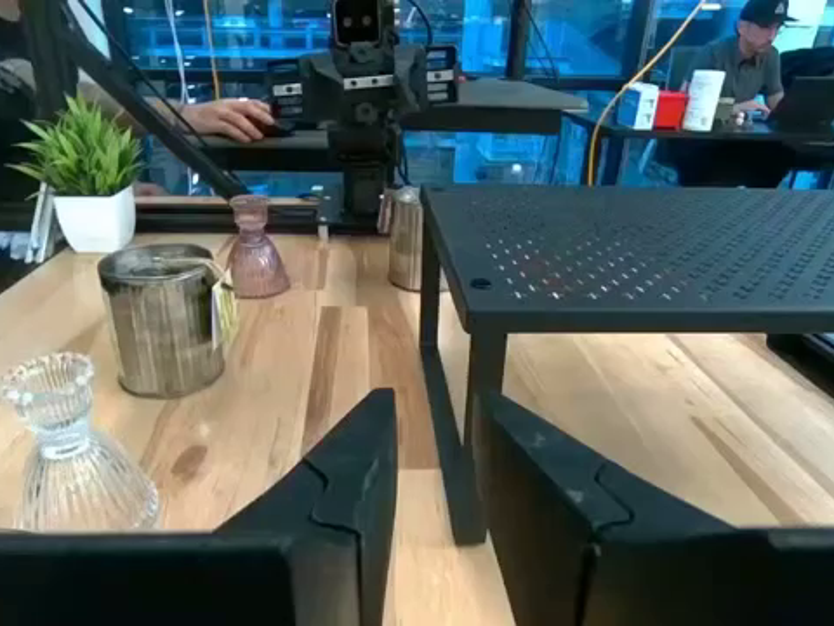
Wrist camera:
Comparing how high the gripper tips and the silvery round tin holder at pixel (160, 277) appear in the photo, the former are lower.
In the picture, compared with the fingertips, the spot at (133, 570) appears lower.
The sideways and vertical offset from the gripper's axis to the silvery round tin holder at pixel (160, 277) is 0.160 m left and 0.050 m down.
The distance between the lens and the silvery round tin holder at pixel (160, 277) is 0.367 m.
